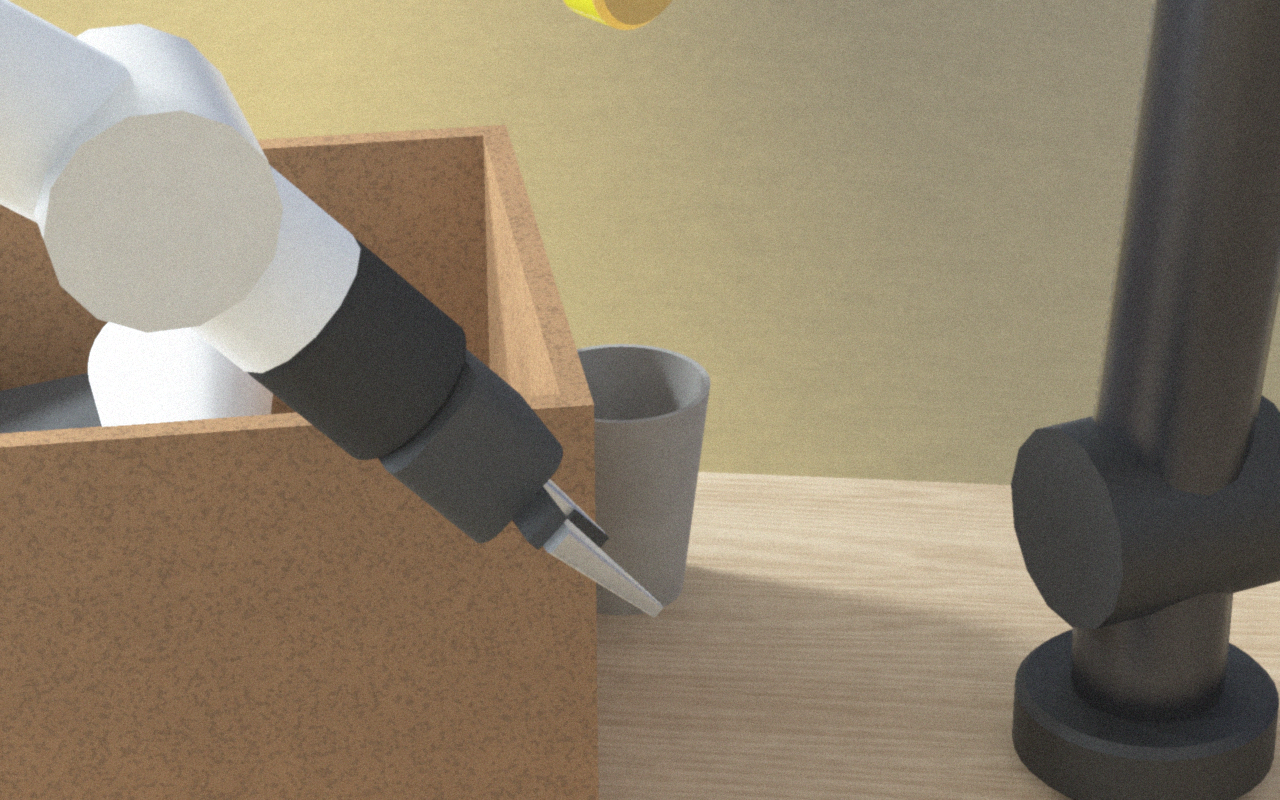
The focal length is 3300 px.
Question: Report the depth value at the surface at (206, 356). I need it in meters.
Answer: 1.36

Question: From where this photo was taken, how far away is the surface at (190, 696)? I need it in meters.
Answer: 1.32

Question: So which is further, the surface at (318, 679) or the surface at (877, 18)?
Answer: surface at (877, 18)

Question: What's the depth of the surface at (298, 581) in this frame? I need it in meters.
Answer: 1.31

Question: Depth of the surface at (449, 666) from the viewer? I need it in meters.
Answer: 1.34

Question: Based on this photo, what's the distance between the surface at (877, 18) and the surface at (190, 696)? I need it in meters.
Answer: 3.07

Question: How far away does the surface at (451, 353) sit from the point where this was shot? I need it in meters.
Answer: 1.10

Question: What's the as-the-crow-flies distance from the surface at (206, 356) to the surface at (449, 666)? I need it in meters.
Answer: 0.16

